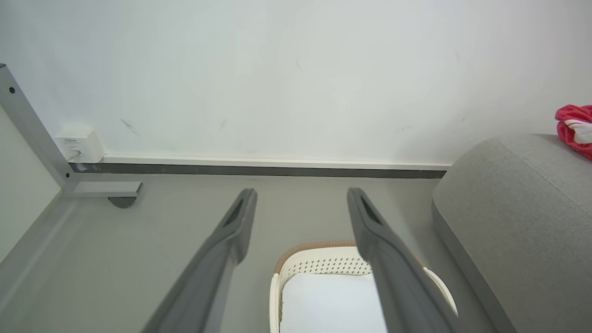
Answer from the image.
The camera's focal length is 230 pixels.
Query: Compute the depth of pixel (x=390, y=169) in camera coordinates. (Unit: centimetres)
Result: approximately 83.9cm
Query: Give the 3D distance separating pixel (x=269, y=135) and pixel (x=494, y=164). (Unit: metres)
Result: approximately 0.567m
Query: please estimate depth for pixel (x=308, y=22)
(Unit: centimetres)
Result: approximately 51.5cm
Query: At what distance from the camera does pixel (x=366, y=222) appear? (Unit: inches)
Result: approximately 3.4in
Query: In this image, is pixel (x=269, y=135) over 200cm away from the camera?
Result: nope
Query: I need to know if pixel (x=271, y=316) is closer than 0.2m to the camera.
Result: nope
